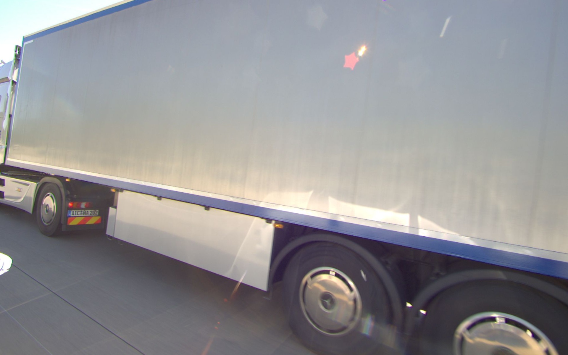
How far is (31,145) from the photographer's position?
227 inches

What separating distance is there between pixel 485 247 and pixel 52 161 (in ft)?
21.6

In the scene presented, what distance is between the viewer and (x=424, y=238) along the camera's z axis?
219 centimetres

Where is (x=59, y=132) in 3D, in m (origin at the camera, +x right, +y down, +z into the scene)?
(-4.13, -0.93, 5.34)

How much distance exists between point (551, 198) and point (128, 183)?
4.60 meters

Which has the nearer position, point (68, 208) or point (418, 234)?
point (418, 234)

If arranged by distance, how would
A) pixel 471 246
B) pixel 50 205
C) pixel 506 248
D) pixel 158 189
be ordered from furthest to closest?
pixel 50 205
pixel 158 189
pixel 471 246
pixel 506 248

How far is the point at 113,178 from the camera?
4.37 metres

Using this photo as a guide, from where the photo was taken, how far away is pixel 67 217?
5.09 m

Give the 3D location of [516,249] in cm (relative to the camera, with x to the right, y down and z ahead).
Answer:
(150, 40, 190)

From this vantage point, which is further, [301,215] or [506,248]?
[301,215]

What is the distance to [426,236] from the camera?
7.05ft

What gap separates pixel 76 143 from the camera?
4.97 metres

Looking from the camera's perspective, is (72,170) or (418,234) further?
(72,170)

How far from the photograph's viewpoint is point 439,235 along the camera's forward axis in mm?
2109

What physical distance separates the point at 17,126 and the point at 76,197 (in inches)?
127

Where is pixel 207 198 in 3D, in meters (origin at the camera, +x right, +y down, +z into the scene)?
(-0.90, 0.14, 3.38)

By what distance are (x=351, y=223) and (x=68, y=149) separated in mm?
5625

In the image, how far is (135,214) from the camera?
507 centimetres

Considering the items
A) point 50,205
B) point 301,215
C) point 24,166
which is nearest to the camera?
point 301,215

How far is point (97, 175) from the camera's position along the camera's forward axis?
181 inches

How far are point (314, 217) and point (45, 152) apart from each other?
5.73 meters

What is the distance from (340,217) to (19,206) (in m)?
7.25
